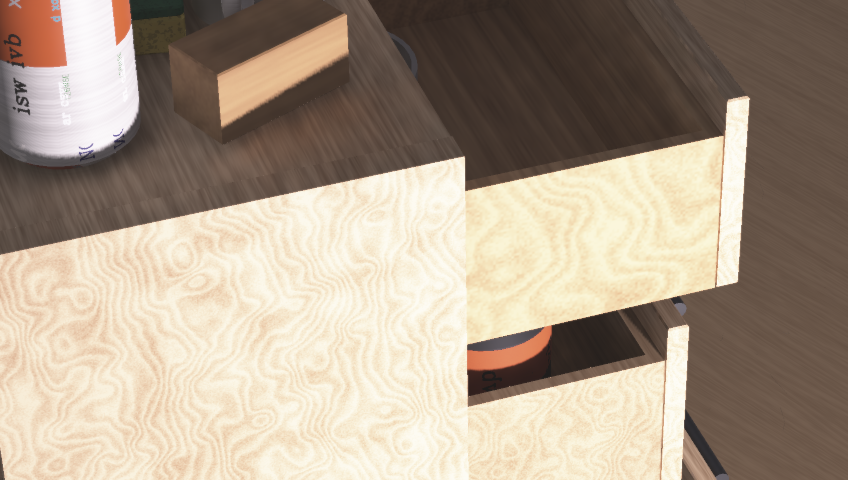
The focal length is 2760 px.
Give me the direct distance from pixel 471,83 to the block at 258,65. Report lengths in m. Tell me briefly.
Looks like 0.31 m.
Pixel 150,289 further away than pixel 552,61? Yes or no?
no
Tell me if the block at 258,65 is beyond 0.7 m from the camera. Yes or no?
yes
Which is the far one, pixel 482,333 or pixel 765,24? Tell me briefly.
Pixel 765,24, I'd say.
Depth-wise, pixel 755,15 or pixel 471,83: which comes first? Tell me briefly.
Pixel 471,83, it seems.
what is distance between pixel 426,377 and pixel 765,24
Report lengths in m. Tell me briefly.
It's about 2.62 m.
